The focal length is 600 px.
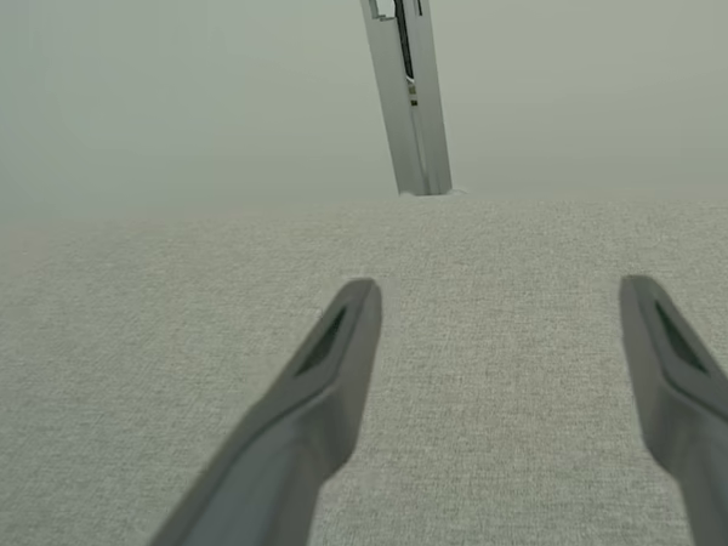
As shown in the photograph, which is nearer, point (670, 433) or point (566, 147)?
point (670, 433)

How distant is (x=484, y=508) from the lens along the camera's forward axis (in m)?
0.23

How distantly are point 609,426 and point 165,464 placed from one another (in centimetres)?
19.4

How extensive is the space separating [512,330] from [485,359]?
0.086 feet

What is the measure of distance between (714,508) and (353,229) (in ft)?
1.28

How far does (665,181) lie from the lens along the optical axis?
2.348 feet

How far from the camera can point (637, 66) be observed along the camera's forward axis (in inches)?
25.90

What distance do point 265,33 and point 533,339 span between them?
0.61 m

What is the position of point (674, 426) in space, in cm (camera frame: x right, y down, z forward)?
(4.3, 2.2, 7.8)

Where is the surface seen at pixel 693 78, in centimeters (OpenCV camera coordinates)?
(39.0, -23.3, 64.7)

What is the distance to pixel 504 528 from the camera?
21.7 centimetres

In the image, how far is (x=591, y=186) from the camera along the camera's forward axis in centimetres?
75.2

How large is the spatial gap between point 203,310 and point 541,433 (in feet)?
0.74

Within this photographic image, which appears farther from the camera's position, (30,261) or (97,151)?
(97,151)

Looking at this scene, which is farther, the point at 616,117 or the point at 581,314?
the point at 616,117

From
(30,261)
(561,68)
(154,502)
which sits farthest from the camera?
(561,68)

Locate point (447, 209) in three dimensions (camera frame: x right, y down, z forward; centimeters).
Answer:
(6.4, -4.9, 45.8)

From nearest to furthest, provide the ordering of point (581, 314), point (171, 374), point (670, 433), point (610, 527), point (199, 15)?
point (670, 433), point (610, 527), point (581, 314), point (171, 374), point (199, 15)

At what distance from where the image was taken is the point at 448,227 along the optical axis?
423 millimetres

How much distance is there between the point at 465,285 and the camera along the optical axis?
34.8cm

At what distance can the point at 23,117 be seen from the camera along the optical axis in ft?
3.05

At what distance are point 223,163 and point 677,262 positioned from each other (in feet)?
2.26

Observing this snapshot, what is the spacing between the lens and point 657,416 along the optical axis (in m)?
0.08
